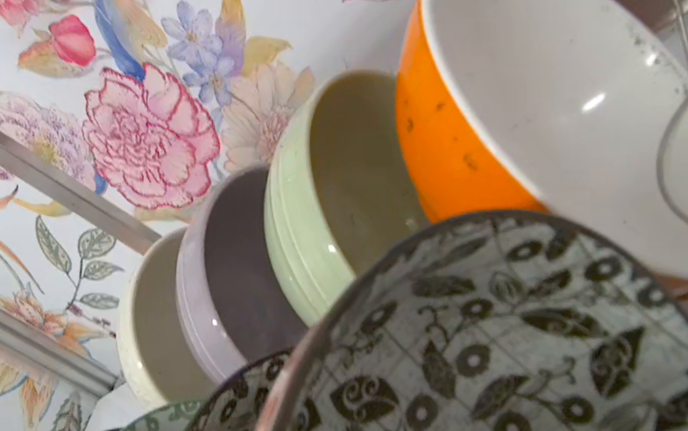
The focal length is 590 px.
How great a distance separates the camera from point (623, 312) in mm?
142

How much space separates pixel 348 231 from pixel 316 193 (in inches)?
0.59

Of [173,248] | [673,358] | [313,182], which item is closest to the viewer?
[673,358]

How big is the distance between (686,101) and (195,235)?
0.617 feet

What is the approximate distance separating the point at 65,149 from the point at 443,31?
1.496 feet

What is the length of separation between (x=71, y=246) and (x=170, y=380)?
1.354ft

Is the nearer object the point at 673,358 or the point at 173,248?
the point at 673,358

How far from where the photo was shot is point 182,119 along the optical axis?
18.85 inches

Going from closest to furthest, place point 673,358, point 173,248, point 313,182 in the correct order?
point 673,358
point 313,182
point 173,248

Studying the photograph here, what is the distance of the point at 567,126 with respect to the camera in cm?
22.0

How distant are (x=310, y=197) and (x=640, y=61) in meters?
0.128

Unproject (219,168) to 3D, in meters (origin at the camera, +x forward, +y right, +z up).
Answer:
(0.507, -0.112, 0.039)

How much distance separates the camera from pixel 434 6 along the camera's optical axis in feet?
0.578

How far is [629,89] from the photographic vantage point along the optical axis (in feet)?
0.732

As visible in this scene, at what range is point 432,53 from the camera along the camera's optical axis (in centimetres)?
16.6

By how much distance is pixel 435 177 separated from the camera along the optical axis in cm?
16.7

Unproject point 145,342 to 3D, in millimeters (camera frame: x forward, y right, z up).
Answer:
(286, -102, -60)

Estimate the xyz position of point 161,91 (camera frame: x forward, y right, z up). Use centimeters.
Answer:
(46.2, -15.0, 9.4)

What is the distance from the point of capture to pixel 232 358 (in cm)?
23.5

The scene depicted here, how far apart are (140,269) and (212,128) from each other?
0.201 meters

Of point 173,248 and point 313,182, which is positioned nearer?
point 313,182

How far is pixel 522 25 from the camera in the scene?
0.709ft
